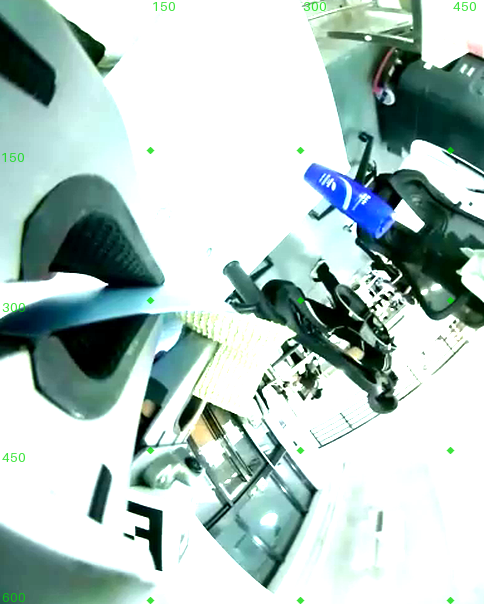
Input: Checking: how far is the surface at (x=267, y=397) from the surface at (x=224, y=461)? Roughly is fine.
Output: Going straight from the surface at (x=267, y=397) to the surface at (x=224, y=461) covers 2.1 meters.
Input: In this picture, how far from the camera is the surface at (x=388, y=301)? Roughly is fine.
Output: The z-distance from the camera to the surface at (x=388, y=301) is 4.5 meters.
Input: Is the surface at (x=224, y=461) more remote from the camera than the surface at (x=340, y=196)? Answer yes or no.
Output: yes
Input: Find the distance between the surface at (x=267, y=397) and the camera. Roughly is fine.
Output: The z-distance from the camera to the surface at (x=267, y=397) is 5.3 meters.
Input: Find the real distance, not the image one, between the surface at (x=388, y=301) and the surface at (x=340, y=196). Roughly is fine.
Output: The 3D distance between the surface at (x=388, y=301) and the surface at (x=340, y=196) comes to 5.8 meters.
